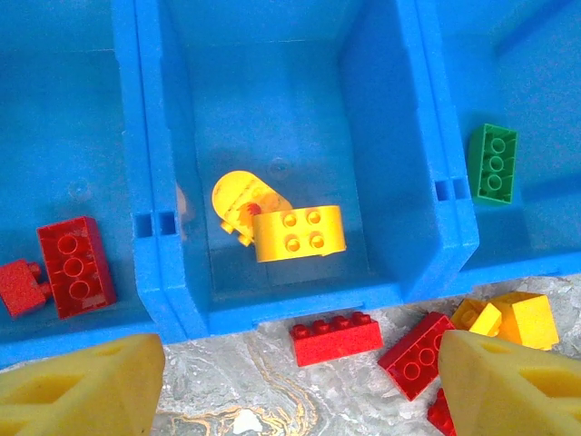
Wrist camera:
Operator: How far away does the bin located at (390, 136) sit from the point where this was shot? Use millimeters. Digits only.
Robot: 230
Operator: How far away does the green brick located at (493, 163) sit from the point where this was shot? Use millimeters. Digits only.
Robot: 306
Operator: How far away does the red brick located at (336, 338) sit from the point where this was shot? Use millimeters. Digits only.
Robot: 254
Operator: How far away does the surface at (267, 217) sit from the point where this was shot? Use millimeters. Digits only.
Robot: 239
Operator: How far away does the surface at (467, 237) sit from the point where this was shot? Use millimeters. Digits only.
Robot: 191
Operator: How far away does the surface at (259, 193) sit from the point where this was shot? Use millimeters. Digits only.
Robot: 255
